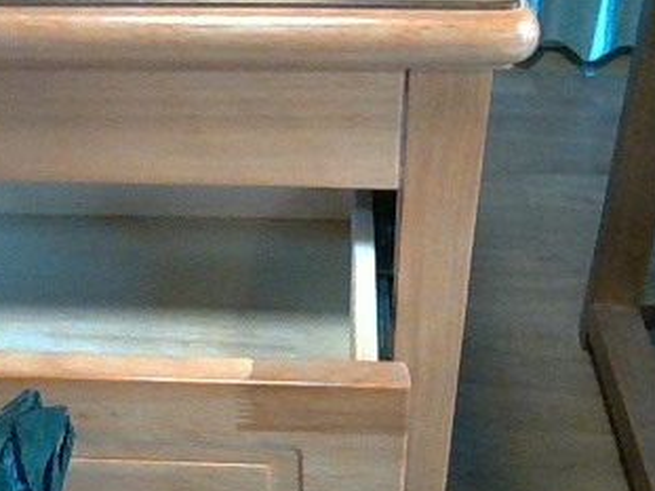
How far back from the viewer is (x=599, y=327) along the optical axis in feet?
2.849

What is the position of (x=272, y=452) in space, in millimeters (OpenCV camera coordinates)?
(-20, 76, 312)

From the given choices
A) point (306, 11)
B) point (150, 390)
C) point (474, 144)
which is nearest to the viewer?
point (150, 390)

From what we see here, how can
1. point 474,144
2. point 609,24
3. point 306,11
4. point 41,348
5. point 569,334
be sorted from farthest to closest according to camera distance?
1. point 609,24
2. point 569,334
3. point 41,348
4. point 474,144
5. point 306,11

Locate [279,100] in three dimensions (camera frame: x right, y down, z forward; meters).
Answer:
(-0.022, -0.065, 0.373)

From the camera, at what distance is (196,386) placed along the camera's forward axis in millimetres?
296

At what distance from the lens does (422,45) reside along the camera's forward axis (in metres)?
0.346

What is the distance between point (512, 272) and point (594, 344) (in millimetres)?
191

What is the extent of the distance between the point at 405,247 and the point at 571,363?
1.820 ft

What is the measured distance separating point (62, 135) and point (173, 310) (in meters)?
0.142

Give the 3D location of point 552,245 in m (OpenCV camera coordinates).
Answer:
(0.294, -0.001, 1.103)

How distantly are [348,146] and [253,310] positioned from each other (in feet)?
0.478

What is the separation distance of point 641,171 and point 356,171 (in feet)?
1.640

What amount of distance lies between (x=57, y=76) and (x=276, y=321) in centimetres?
18.9

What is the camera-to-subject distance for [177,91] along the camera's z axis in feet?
1.223

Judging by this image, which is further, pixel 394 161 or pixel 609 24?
pixel 609 24

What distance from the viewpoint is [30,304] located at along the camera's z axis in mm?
497

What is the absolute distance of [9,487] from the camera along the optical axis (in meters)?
0.086

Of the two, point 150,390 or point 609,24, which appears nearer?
point 150,390

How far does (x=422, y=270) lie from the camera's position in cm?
42.2

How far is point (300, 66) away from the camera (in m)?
0.359

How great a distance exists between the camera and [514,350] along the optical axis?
92.4cm

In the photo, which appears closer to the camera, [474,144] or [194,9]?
[194,9]
